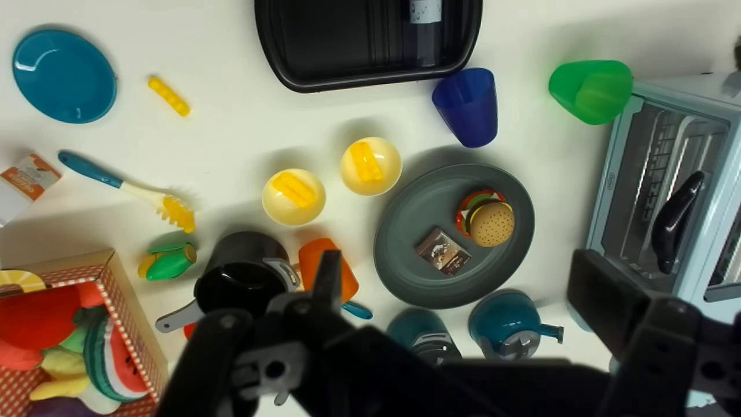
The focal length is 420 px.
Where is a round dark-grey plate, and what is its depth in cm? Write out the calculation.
Location: (423, 207)
Edges: (378, 273), (529, 198)
Apparent size = sqrt((529 - 378)^2 + (273 - 198)^2) = 169 px
Real size ≈ 25.1 cm
Distance = focal length * real size / apparent size = 420 * 25.1 / 169 = 62.4 cm
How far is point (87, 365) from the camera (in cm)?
53.4
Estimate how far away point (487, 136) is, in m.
0.545
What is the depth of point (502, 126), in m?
0.599
